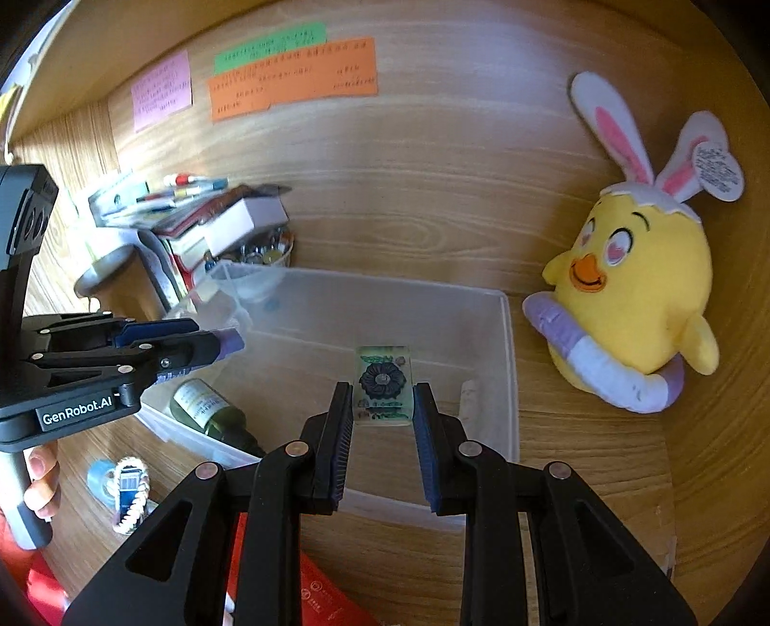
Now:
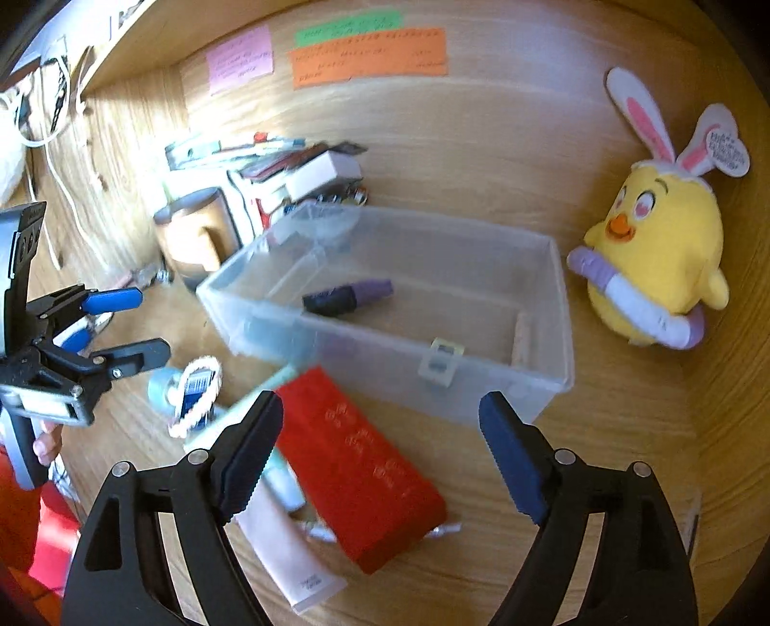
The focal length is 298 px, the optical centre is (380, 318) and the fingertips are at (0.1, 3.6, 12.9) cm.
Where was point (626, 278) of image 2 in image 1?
[594, 340]
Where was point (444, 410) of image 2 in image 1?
[385, 515]
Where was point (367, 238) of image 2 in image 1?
[294, 294]
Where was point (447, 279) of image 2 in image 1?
[385, 340]
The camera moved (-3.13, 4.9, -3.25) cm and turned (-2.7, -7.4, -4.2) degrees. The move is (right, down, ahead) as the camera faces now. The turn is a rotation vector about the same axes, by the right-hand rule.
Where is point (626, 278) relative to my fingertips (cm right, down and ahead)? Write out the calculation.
In image 1: (594, 340)
Lens distortion: too large to triangulate
Depth ~ 17.1 cm
Right of the camera ~ 19.1 cm
Down from the camera ~ -3.1 cm
From the fingertips = (right, down, depth) - fingertips = (19.1, -3.1, 17.1) - (0.1, 3.6, 12.9) = (19.0, -6.7, 4.2) cm
If I closed now, would that point be between the fingertips? no
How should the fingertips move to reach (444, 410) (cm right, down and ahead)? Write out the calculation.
In image 1: (385, 515)
Lens distortion: too large to triangulate
Depth ~ 18.5 cm
Right of the camera ~ 4.2 cm
Down from the camera ~ 6.1 cm
From the fingertips = (right, down, depth) - fingertips = (4.2, 6.1, 18.5) - (0.1, 3.6, 12.9) = (4.1, 2.5, 5.6) cm
If I closed now, would that point be between the fingertips? no
